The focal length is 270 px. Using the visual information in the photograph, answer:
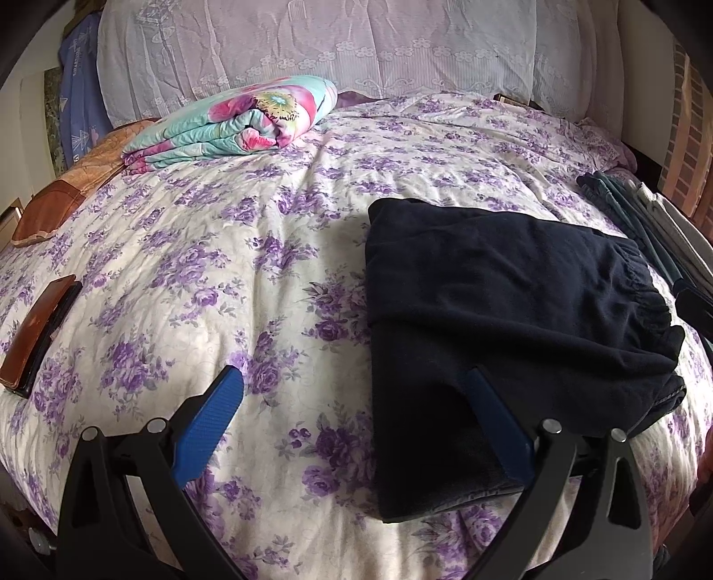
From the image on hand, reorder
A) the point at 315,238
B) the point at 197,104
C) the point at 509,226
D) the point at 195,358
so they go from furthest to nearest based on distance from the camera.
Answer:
the point at 197,104
the point at 315,238
the point at 509,226
the point at 195,358

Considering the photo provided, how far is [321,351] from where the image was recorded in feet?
0.522

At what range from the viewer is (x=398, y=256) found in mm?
178

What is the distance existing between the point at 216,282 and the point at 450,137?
0.601 m

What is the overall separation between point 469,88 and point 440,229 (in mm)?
704

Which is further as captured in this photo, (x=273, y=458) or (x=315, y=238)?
(x=315, y=238)

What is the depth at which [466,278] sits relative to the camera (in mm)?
149

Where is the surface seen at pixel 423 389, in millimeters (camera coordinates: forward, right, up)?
(116, 31, -44)

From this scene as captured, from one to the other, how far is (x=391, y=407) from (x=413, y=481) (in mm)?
36

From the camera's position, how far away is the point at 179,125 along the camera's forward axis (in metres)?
0.379

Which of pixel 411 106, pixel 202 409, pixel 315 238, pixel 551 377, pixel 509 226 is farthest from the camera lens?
pixel 411 106

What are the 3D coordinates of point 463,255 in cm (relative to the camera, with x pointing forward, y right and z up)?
(16.1, 6.9, 2.4)

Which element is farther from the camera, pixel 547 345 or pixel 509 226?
pixel 509 226

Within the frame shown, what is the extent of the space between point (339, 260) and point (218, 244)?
106 millimetres

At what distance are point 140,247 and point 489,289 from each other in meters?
0.323

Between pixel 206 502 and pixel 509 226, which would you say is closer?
pixel 206 502

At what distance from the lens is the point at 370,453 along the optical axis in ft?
0.377

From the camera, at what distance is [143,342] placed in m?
0.137

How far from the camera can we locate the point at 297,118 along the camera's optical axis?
0.407 m

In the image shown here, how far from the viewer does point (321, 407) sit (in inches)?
5.24

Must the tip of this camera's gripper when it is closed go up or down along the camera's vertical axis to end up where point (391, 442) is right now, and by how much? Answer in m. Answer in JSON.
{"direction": "down", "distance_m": 0.030}

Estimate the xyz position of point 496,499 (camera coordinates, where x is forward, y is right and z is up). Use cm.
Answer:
(8.9, 6.8, -9.8)

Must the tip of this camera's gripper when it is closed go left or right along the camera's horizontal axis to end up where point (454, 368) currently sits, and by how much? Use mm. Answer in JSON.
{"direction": "right", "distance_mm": 47}

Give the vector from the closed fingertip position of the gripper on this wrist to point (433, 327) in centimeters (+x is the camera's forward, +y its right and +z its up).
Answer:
(0.1, 4.0, 1.8)

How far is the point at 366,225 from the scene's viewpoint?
25.3 cm

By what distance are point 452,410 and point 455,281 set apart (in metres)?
0.074

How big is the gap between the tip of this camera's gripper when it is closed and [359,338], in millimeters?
37
